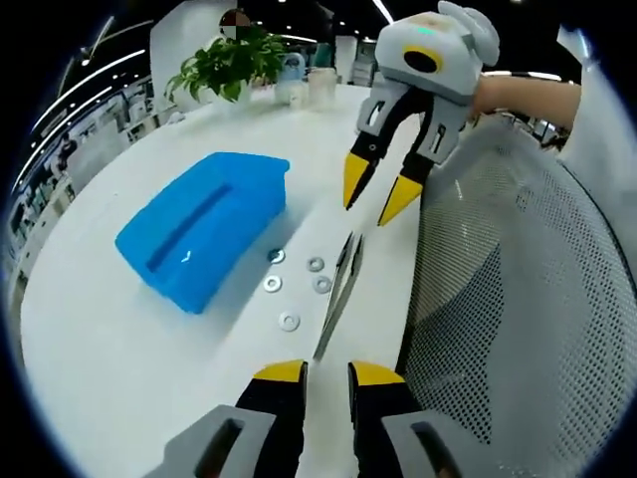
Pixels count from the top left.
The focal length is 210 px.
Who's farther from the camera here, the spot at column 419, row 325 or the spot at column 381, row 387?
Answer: spot at column 419, row 325
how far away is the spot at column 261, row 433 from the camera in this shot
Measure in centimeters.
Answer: 4.7
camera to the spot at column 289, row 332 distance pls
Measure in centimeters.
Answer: 14.7
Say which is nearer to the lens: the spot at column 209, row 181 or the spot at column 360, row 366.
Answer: spot at column 360, row 366
